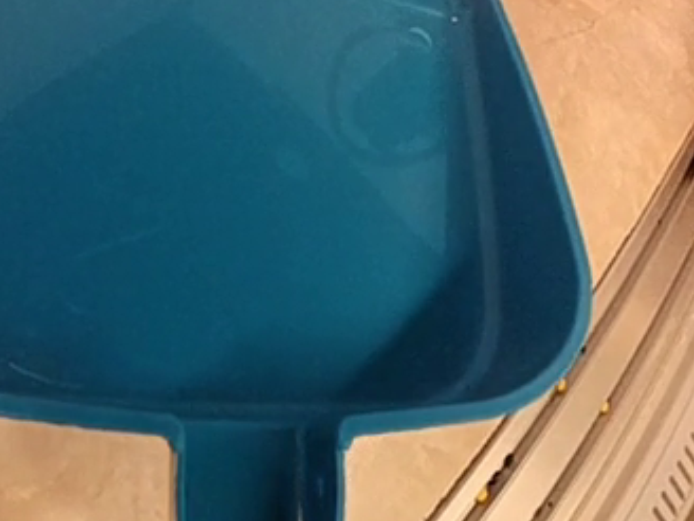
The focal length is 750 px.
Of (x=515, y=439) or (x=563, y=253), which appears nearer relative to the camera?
(x=563, y=253)

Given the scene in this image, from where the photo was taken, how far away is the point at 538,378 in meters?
0.109

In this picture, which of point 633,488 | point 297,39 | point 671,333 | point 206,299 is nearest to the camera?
point 206,299

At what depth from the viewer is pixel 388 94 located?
141 mm

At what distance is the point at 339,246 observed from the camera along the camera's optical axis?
0.412 feet

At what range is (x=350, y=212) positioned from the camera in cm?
12.9

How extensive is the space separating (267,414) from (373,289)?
0.032m

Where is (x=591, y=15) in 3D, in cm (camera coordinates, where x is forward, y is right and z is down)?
(44.9, 15.9, -15.7)

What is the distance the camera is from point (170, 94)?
0.405 ft

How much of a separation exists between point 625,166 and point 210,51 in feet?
1.130

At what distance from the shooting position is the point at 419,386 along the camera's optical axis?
4.74 inches

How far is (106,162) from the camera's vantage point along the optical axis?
0.377ft

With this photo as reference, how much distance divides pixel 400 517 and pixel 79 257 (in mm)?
214

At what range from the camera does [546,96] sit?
399 mm

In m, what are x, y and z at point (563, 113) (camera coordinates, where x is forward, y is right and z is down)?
(0.402, 0.122, -0.082)

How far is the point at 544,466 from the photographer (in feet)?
1.073

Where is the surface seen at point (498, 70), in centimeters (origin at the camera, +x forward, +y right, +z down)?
(14.7, 3.1, -3.8)

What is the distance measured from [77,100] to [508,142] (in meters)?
0.078

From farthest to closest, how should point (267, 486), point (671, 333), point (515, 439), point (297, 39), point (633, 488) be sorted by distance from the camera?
1. point (671, 333)
2. point (633, 488)
3. point (515, 439)
4. point (297, 39)
5. point (267, 486)

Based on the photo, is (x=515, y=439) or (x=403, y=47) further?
(x=515, y=439)

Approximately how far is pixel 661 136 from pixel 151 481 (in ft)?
1.217

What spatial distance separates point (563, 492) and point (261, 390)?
264 millimetres

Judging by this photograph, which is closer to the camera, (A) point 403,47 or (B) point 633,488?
(A) point 403,47
